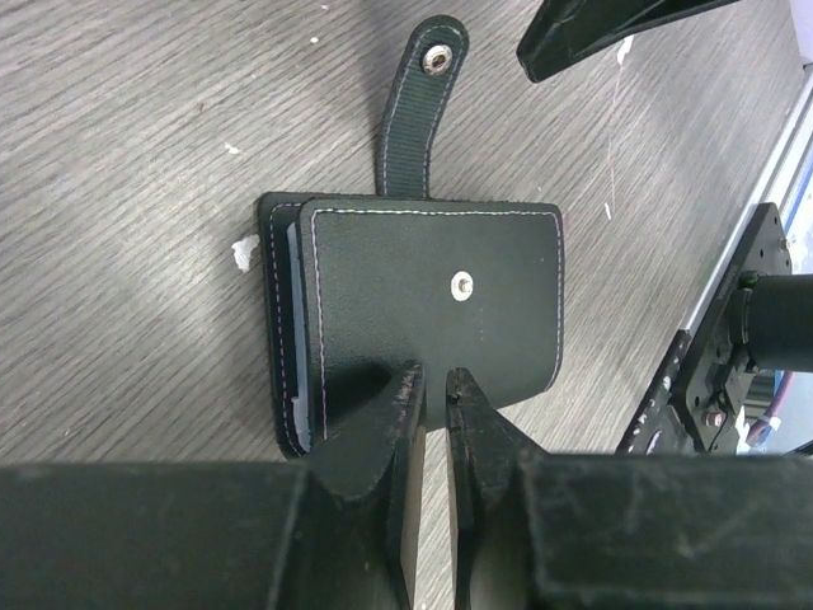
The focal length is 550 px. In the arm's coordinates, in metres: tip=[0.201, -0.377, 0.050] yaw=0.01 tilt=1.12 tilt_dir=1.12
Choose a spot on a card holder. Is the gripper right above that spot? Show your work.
Card holder: at (431, 299)
Where the gripper would land: (362, 370)
Gap right in the picture ~ 0.005 m
Gap up in the picture ~ 0.021 m
Picture right, in the arm's axes = (cos(yaw), sin(yaw)) = (cos(0.01), sin(0.01)) = (1.000, 0.010)
Picture up, in the arm's axes = (-sin(yaw), cos(yaw)) = (-0.010, 1.000)
Move = gap right * picture right + gap up * picture up = 0.005 * (1.000, 0.010) + 0.021 * (-0.010, 1.000) = (0.005, 0.021) m
Target = tip + move = (0.201, -0.377) + (0.005, 0.021) = (0.206, -0.356) m
Length of the move = sqrt(0.005**2 + 0.021**2) = 0.022 m
Lined up (within 0.02 m)? 0.022 >= 0.02, so no
